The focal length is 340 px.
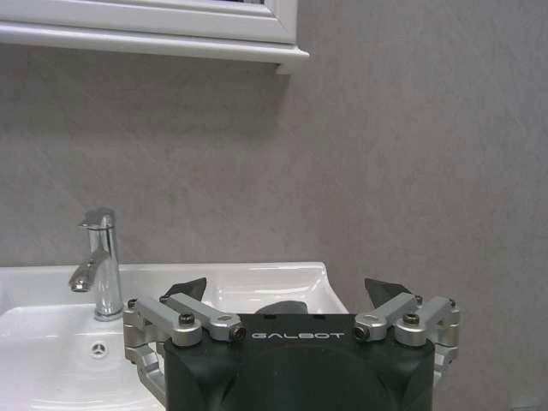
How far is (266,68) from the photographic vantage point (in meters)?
0.592

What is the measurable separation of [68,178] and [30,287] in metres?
0.206

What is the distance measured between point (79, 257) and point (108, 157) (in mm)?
197

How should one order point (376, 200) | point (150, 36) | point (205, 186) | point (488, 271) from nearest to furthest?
point (150, 36)
point (205, 186)
point (376, 200)
point (488, 271)

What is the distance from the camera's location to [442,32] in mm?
624

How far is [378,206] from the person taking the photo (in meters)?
0.683

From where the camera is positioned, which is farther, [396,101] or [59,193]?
[396,101]

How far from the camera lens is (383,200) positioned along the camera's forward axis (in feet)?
2.234

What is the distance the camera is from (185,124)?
592 millimetres

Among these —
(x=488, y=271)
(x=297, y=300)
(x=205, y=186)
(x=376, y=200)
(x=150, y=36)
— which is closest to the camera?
(x=150, y=36)

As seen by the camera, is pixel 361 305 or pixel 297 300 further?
pixel 361 305

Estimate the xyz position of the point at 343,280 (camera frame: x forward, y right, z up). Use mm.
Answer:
(706, 156, -153)

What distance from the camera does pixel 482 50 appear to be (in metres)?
0.643

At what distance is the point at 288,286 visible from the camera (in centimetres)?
64.4

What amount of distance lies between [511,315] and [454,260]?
0.229m

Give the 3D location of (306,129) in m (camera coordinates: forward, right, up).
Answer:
(0.626, 0.068, 0.148)

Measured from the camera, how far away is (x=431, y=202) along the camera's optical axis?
2.291 feet

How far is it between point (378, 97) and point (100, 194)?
0.548 meters

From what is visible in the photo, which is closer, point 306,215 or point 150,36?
point 150,36

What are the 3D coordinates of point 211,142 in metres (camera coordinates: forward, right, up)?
(0.605, -0.107, 0.120)

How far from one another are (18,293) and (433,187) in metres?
0.817

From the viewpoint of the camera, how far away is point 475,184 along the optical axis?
2.311 ft

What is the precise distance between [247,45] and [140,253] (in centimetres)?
41.4
